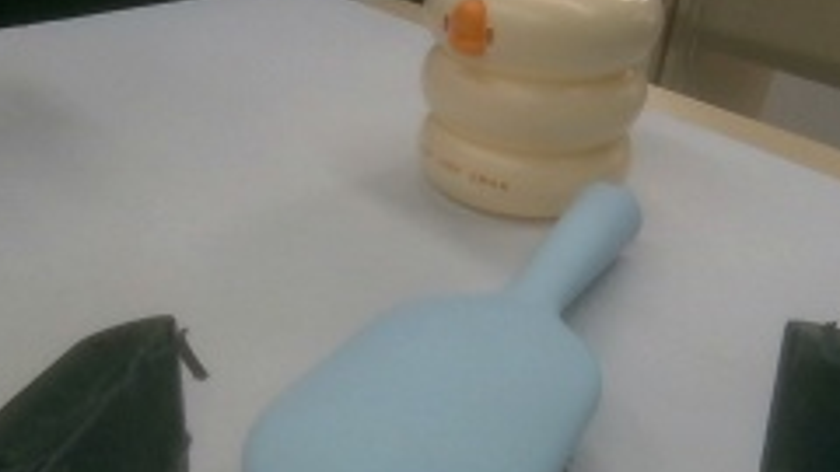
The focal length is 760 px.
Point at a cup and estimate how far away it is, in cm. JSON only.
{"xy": [544, 19], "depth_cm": 29.6}
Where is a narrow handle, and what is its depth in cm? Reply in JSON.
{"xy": [600, 225], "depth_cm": 29.8}
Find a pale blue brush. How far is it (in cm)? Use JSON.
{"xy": [414, 445], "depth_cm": 18.7}
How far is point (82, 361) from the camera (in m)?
0.083
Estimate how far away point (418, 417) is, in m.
0.195
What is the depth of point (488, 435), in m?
0.192
